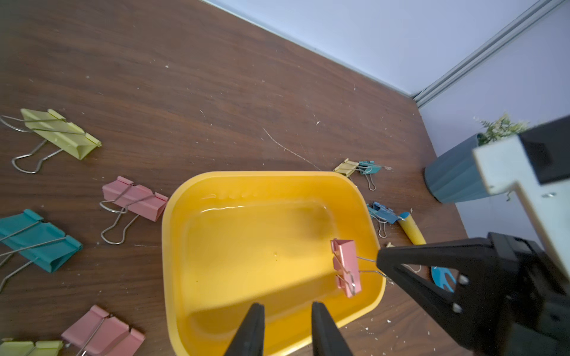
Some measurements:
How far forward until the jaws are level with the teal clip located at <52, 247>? ~0.067 meters
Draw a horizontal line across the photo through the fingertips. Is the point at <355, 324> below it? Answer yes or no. yes
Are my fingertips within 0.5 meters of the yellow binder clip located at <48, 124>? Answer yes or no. yes
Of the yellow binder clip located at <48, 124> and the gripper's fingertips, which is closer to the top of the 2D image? the yellow binder clip located at <48, 124>
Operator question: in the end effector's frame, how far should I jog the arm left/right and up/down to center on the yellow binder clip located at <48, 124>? left 0.229 meters, up 0.056 meters
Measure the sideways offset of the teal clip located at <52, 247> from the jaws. left 0.196 meters
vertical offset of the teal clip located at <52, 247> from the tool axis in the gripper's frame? down 0.026 meters
